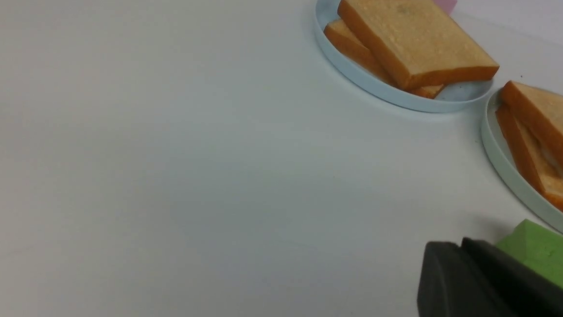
### What's the depth to the spot at [427, 310]?
A: 5.6 centimeters B: 11.0 centimeters
B

### How far apart, point to point, are the spot at [427, 310] and the spot at [62, 238]?
A: 18.1 centimeters B: 8.5 centimeters C: 1.9 centimeters D: 4.0 centimeters
A

### What's the z-distance of the spot at [406, 51] from the camera?
A: 20.8 centimeters B: 37.6 centimeters C: 68.0 centimeters
B

